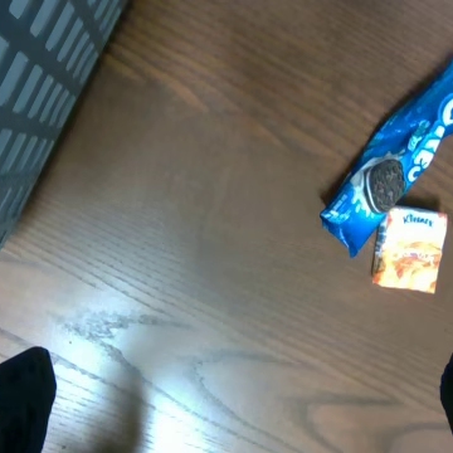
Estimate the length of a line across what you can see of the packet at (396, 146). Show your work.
True size ≈ 5.4 cm
Edges: (379, 129), (423, 172)
Size in pixels = √((423 - 379)² + (172 - 129)²) = 62 px
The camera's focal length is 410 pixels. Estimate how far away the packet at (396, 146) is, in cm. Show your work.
Depth = focal length × true size / size in pixels = 410 × 5.4 / 62 = 35.7 cm
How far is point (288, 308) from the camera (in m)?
0.382
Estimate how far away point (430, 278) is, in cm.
36.6
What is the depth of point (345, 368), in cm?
39.4
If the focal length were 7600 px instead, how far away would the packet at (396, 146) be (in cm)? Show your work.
Depth = focal length × true size / size in pixels = 7600 × 5.4 / 62 = 661.9 cm
